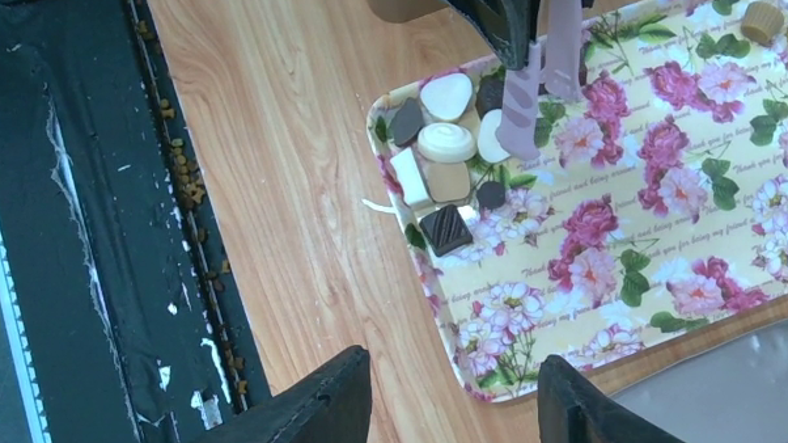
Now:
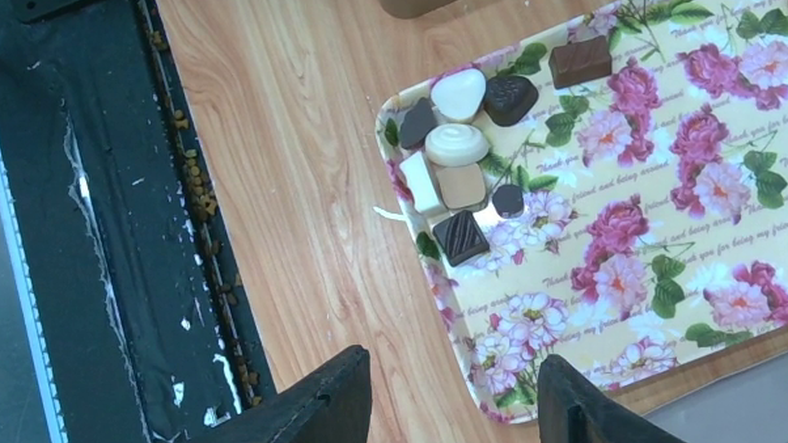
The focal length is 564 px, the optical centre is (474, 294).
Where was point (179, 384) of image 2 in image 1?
[166, 368]
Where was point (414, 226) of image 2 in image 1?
[402, 217]
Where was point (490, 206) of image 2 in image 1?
[474, 201]
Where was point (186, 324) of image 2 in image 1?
[173, 309]
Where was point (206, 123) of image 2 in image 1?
[195, 113]
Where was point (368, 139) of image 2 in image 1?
[358, 135]
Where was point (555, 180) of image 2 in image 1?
[534, 179]
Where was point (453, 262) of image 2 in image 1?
[438, 253]
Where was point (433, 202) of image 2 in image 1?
[422, 196]
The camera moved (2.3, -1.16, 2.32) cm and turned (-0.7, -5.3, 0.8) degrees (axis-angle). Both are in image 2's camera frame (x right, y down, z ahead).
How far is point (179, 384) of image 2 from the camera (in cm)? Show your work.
Match in image 1: (166, 368)
Lens distortion: small
Without the rotation = (166, 368) rotated by (0.7, 5.3, -0.8) degrees = (232, 362)
Disparity in x = 232 - 179 = 53 px
Pixels from centre = 232 - 474 = -242 px
Depth = (focal length * move right - pixels from centre * move ahead) / disparity = (564 * 2.3 - (-242) * 2.32) / 53 = (1297.2 - (-561.44)) / 53 = 1858.64 / 53 = 35.1 cm
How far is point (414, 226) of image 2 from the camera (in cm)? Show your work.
Match in image 1: (402, 217)
Lens distortion: small
Without the rotation = (402, 217) rotated by (0.7, 5.3, -0.8) degrees = (453, 211)
Disparity in x = 453 - 414 = 39 px
Pixels from centre = 453 - 474 = -21 px
Depth = (focal length * move right - pixels from centre * move ahead) / disparity = (564 * 2.3 - (-21) * 2.32) / 39 = (1297.2 - (-48.72)) / 39 = 1345.92 / 39 = 34.5 cm
